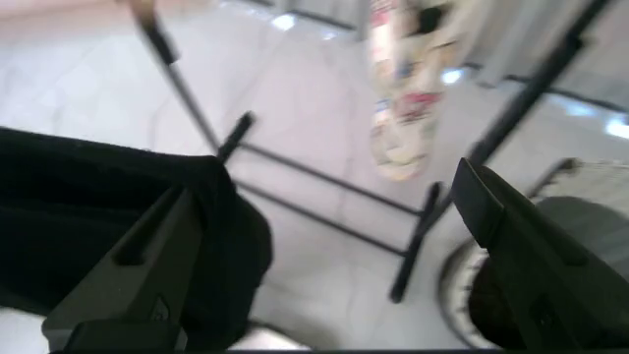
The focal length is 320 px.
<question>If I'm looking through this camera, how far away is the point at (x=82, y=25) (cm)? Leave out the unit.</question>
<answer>150.3</answer>
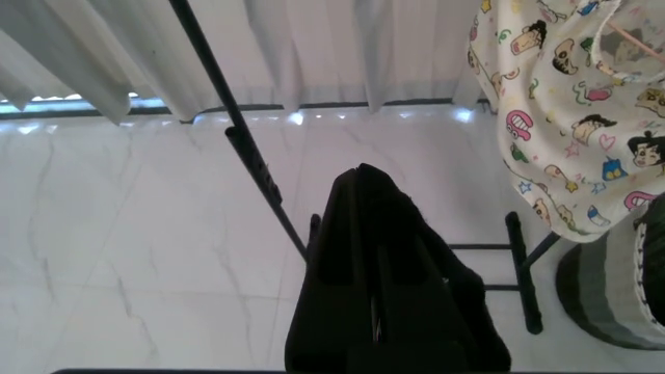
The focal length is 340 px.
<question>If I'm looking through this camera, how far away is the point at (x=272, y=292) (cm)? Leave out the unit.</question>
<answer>120.6</answer>
